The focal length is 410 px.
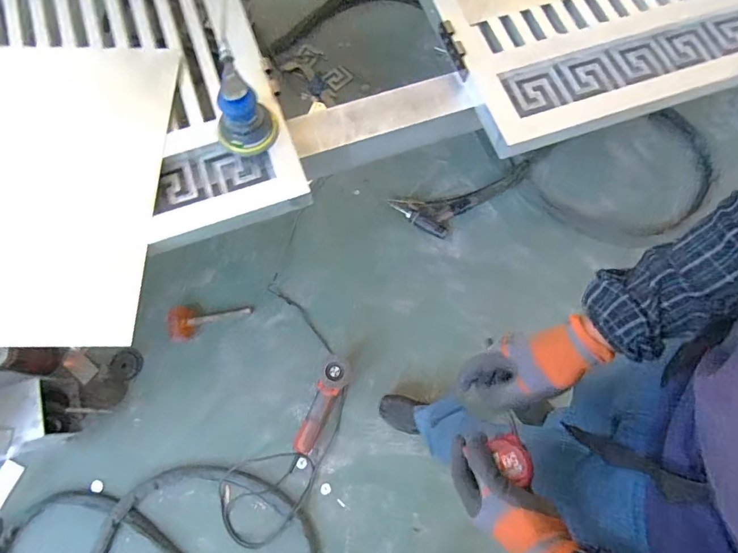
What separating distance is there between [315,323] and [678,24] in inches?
45.81

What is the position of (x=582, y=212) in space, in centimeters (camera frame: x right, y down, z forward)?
(72.3, -21.6, 139.4)

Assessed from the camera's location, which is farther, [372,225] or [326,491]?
[372,225]

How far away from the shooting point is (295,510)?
1108 millimetres

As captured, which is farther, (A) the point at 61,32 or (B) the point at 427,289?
(B) the point at 427,289

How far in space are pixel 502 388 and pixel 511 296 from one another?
0.906 m

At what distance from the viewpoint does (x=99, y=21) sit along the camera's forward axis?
2.906 feet

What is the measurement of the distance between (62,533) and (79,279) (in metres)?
0.816

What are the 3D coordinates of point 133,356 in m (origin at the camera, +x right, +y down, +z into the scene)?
(-0.700, 0.237, 1.224)

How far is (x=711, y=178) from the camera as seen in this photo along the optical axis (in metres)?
1.442

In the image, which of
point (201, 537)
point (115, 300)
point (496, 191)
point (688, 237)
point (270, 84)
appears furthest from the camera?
point (496, 191)

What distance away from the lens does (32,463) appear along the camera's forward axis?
44.88 inches

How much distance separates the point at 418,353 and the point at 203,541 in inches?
30.30

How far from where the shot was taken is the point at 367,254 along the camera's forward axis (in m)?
1.315

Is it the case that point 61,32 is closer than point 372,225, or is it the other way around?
point 61,32

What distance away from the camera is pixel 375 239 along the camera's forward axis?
1.327 meters

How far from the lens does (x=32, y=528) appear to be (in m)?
1.095

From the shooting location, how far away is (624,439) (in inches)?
20.06

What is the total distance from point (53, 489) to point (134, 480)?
21.5 cm

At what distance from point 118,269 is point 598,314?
2.480ft

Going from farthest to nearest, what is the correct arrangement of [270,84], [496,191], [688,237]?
[496,191] > [270,84] > [688,237]

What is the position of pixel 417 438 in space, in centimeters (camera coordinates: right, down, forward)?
(14.0, 46.5, 117.7)

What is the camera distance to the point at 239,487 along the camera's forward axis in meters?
1.126
